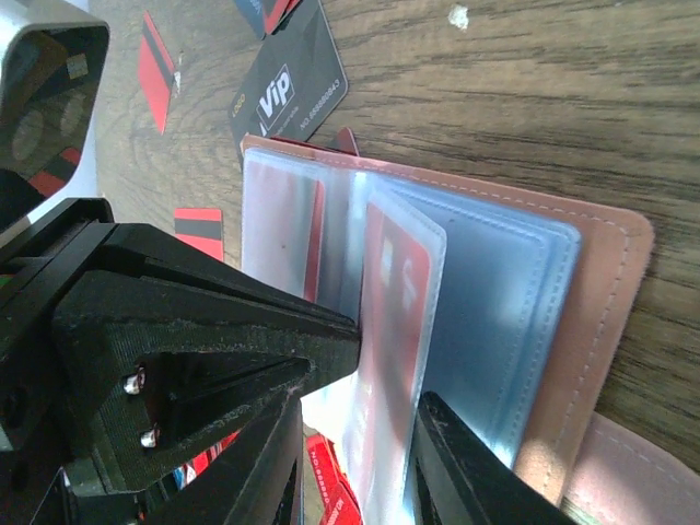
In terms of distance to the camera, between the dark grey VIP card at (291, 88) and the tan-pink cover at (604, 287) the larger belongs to the dark grey VIP card.
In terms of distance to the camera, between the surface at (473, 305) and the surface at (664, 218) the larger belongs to the surface at (473, 305).
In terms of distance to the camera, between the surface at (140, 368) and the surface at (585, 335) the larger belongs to the surface at (140, 368).
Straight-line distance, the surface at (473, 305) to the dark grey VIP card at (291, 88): 11.7 centimetres.
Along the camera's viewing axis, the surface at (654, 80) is 7.5 centimetres out.
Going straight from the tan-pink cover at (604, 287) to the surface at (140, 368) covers 11.0 centimetres.
